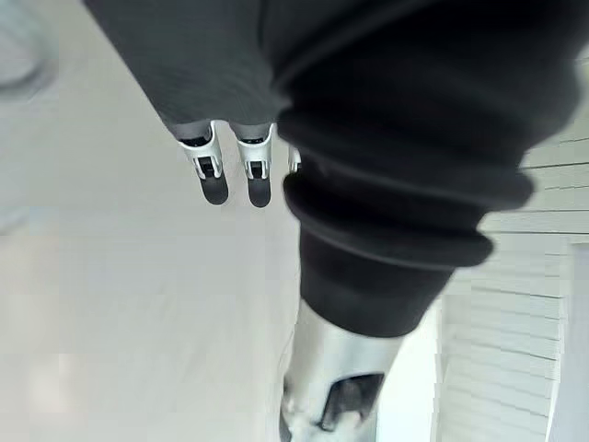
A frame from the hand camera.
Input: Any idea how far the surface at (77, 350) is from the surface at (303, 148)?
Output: 0.573m.
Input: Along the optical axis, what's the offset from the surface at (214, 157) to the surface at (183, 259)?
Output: 0.413m.
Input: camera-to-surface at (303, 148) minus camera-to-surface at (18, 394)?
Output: -0.329m.
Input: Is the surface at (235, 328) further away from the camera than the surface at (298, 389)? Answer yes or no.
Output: Yes.
